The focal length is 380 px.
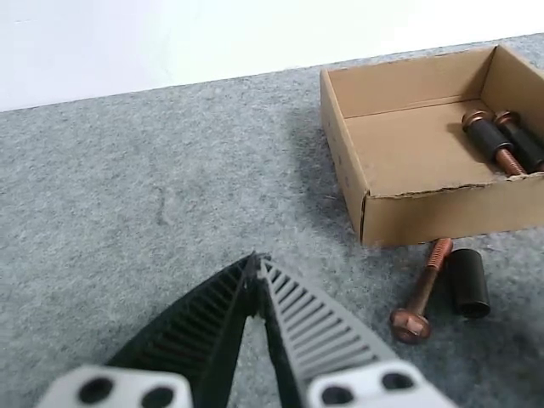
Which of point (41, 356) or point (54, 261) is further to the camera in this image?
point (54, 261)

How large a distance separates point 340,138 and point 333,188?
0.147 ft

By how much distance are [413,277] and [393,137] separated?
13.8 cm

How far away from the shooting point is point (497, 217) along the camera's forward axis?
22.7cm

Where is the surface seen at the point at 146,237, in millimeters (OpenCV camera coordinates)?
(-90, 24, 276)

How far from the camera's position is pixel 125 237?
0.915 feet

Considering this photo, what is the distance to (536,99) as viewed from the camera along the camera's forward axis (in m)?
0.274

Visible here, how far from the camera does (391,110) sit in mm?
345

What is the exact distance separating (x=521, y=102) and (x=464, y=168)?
0.070m

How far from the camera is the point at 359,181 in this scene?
21.7 cm

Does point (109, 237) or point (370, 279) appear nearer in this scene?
point (370, 279)

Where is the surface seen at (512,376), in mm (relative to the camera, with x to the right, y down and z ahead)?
(113, 81, 180)

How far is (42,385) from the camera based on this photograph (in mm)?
207

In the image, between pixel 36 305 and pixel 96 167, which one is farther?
pixel 96 167

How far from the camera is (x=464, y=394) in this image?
17.7 centimetres

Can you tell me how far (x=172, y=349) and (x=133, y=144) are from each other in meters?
0.314

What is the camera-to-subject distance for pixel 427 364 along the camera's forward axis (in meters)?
0.189

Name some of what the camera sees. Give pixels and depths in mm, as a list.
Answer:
- bolt [422, 293]: 208 mm
- sleeve [469, 283]: 203 mm
